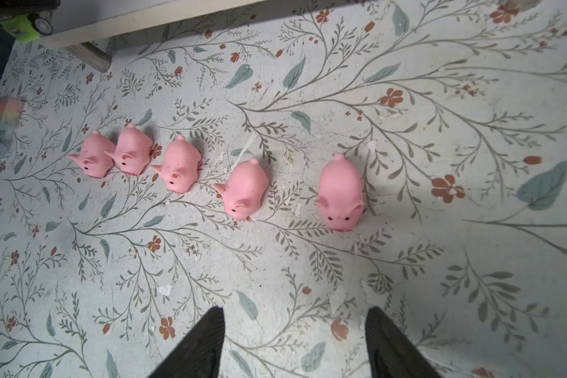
the placed pig near (130, 155) distance from fingertips (cm): 23.0
end effector aim correction toward the pink pig near (242, 192) (cm; use signs: + is right and down): [-4.0, -1.0]
measured depth of the pink pig near (242, 192) (cm): 17.2
